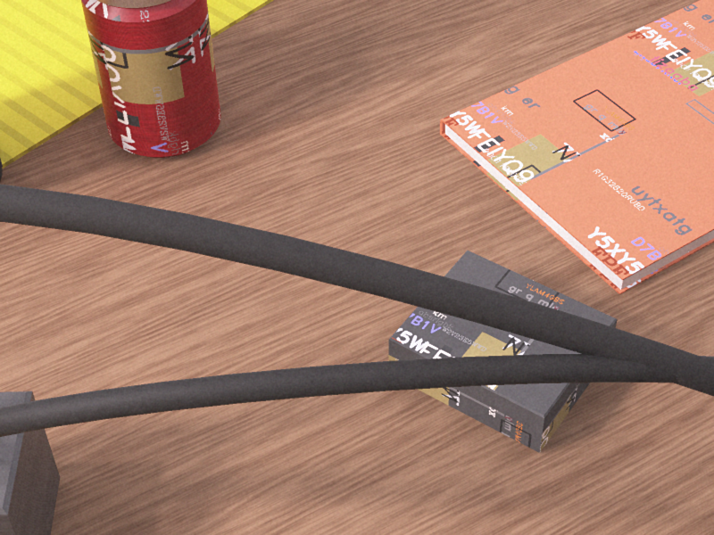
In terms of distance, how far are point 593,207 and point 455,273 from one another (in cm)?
10.2

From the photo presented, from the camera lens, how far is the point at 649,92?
0.763 m

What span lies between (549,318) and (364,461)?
192mm

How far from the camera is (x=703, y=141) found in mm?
732

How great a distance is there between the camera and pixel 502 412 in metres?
0.596

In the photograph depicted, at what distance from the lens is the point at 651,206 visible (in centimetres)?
69.6

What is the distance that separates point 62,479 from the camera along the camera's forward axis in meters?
0.595

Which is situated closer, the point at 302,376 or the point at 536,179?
the point at 302,376

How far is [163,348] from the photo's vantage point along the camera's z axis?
648mm

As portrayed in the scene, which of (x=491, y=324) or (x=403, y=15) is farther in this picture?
(x=403, y=15)

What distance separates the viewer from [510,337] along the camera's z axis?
2.008ft

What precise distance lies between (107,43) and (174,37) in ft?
0.118

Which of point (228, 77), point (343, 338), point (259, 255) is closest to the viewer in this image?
point (259, 255)

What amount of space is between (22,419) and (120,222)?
81 mm

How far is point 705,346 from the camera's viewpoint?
2.108 ft

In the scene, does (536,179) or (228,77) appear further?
(228,77)

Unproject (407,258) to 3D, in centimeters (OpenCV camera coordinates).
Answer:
(2.7, -0.5, 68.9)

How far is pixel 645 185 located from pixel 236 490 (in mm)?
285

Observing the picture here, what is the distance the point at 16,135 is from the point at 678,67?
1.303 feet

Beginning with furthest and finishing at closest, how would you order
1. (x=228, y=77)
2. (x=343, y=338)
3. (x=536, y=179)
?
1. (x=228, y=77)
2. (x=536, y=179)
3. (x=343, y=338)

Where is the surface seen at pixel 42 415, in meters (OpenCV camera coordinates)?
(-0.105, 0.049, 0.432)

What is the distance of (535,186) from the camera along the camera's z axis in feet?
2.324

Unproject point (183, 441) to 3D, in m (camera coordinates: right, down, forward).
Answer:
(-0.082, 0.082, 0.608)
